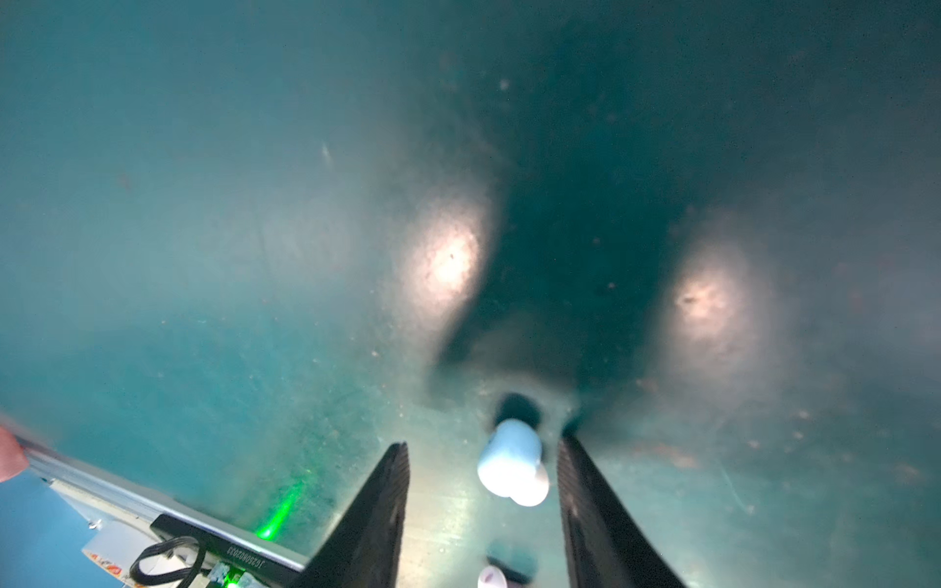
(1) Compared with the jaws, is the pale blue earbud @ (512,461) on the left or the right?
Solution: Right.
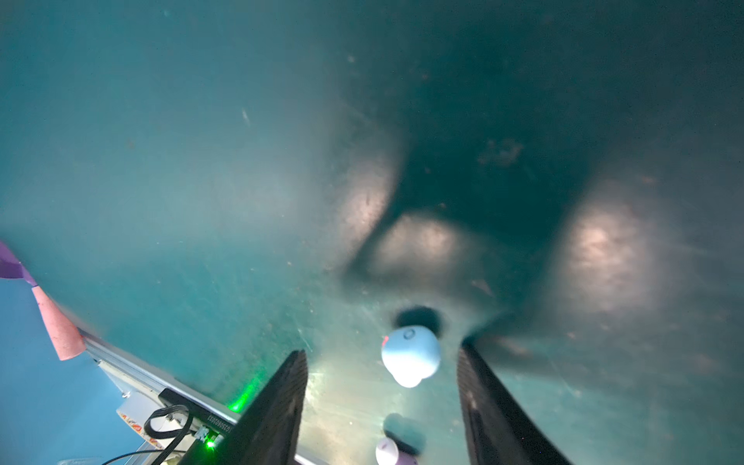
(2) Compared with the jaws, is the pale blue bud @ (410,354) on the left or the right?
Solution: Right.
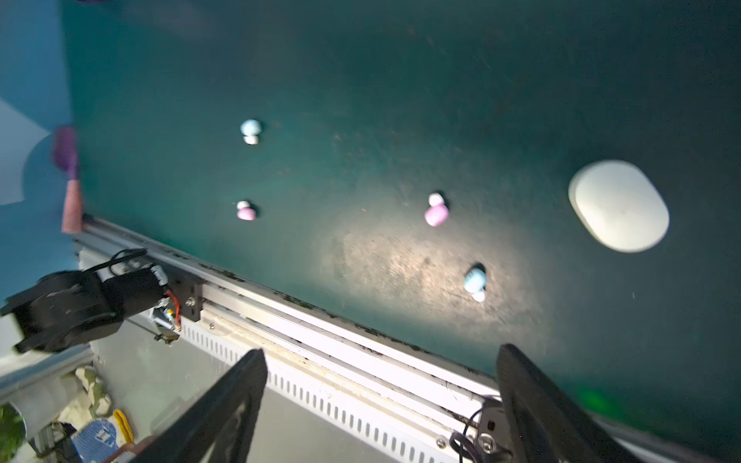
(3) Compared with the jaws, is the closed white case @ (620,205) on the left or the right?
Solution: Right.
